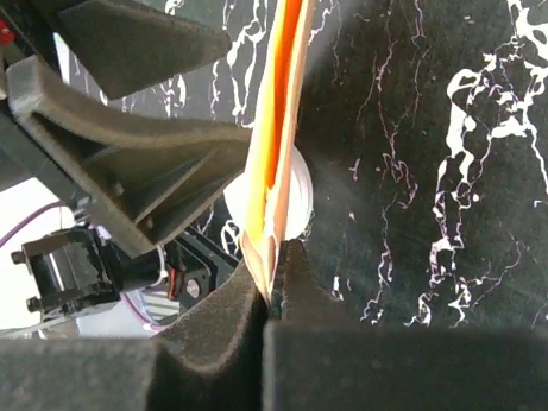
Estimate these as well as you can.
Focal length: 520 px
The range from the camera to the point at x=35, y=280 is 48 centimetres.
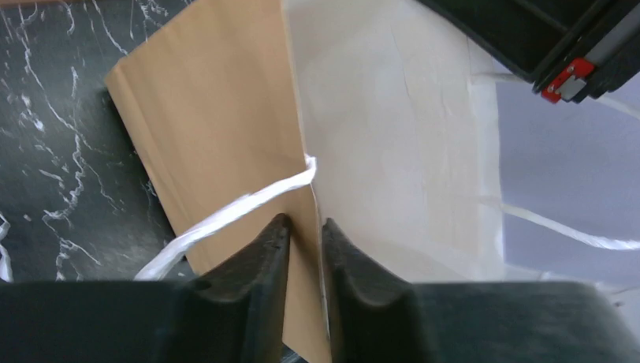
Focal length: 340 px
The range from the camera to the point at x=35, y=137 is 29 centimetres.
